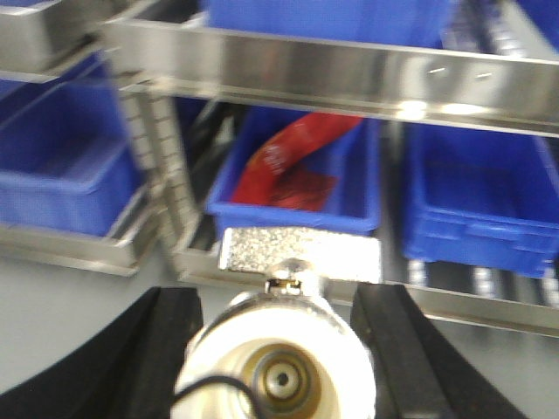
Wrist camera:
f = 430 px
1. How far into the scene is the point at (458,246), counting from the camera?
97.2 cm
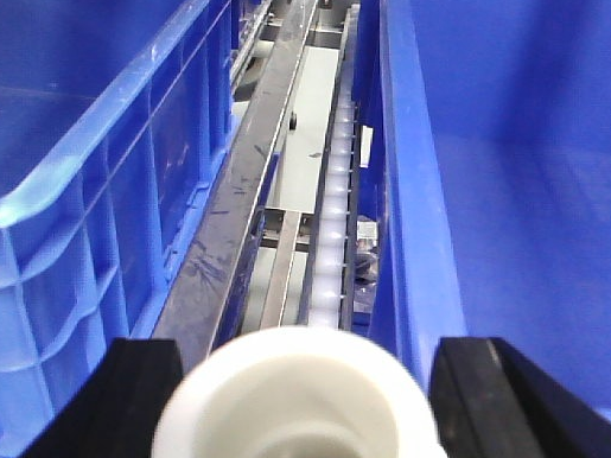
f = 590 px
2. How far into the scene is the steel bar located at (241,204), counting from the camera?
47.8 cm
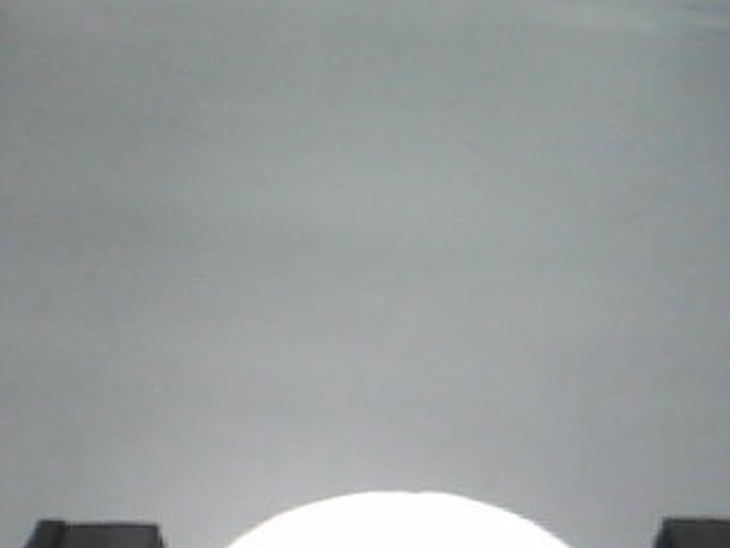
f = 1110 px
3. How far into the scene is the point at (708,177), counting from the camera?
192.3 cm
